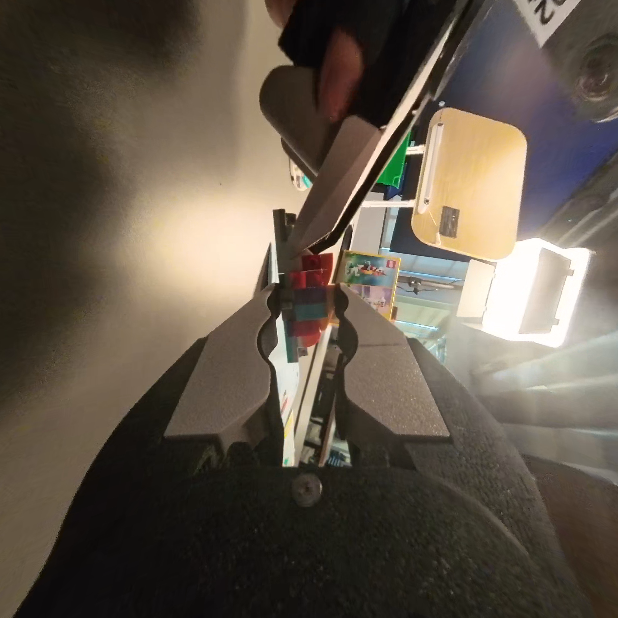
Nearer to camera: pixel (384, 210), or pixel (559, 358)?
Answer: pixel (559, 358)
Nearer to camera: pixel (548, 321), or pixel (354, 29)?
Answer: pixel (354, 29)
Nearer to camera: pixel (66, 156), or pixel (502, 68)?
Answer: pixel (66, 156)
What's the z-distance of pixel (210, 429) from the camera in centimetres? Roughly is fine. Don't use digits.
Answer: six centimetres
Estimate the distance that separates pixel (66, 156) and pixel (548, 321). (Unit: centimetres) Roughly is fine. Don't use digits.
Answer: seventy-three centimetres
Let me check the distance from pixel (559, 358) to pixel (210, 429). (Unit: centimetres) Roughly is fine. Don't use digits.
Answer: three hundred fifty-nine centimetres
